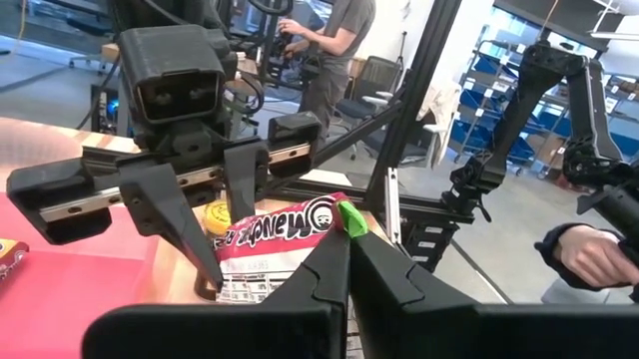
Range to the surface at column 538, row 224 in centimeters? 339 centimetres
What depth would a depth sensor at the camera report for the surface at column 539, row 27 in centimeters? 420 centimetres
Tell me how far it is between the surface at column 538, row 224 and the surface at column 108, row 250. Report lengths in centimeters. 396 centimetres
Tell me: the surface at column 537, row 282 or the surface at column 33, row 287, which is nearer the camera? The surface at column 33, row 287
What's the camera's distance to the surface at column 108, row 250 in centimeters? 39 centimetres
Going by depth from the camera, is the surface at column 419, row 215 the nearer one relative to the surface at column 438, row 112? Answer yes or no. Yes
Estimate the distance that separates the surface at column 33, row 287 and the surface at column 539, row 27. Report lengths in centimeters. 544 centimetres
